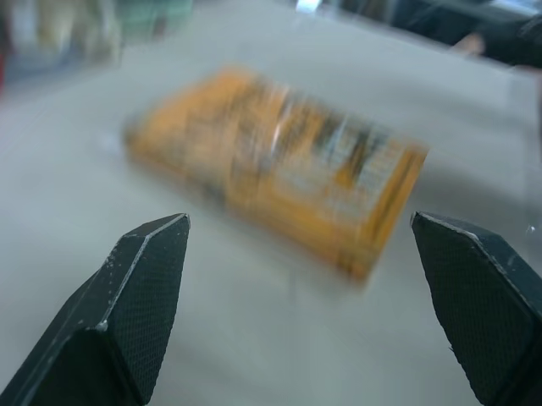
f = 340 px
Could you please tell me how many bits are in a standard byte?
Eight bits
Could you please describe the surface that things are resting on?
They are resting on a smooth, pale grey or whitish surface that looks like a tabletop.
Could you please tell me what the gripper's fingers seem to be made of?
They seem to be made of a dark plastic or rubber-like material with a textured surface.
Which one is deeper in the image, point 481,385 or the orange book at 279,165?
The orange book at 279,165
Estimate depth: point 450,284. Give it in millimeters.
Approximately 81 mm
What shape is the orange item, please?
It is roughly a rectangular block.
